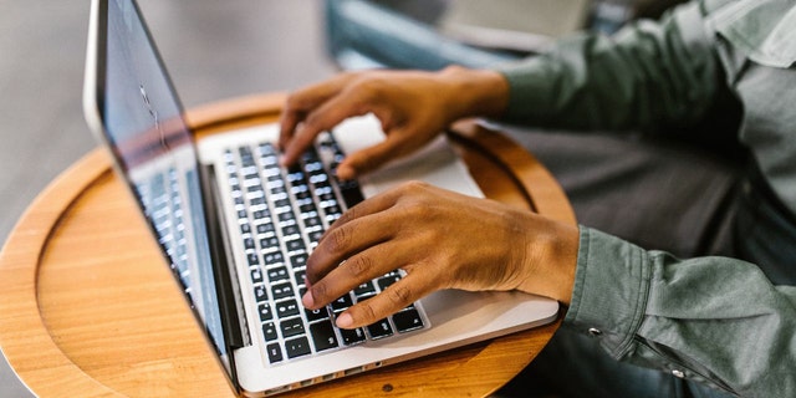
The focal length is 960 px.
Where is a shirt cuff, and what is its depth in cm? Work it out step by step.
Position in the image: (610, 290)
Edges: (606, 234), (615, 357)
Span in the image = √((615 − 606)² + (357 − 234)²) = 123 px
Actual span ≈ 11.6 cm
Depth = focal length × actual span ÷ span in the image = 960 × 11.6 ÷ 123 = 90.5 cm
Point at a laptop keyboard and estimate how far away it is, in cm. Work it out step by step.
Position in the image: (289, 245)
Edges: (264, 143), (333, 350)
Span in the image = √((333 − 264)² + (350 − 143)²) = 218 px
Actual span ≈ 22.4 cm
Depth = focal length × actual span ÷ span in the image = 960 × 22.4 ÷ 218 = 98.6 cm
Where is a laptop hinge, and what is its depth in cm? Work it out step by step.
Position in the image: (223, 264)
Edges: (204, 164), (238, 347)
Span in the image = √((238 − 204)² + (347 − 164)²) = 186 px
Actual span ≈ 18.1 cm
Depth = focal length × actual span ÷ span in the image = 960 × 18.1 ÷ 186 = 93.4 cm
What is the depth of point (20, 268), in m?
0.986
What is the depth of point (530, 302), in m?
0.912
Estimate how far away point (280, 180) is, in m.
1.064
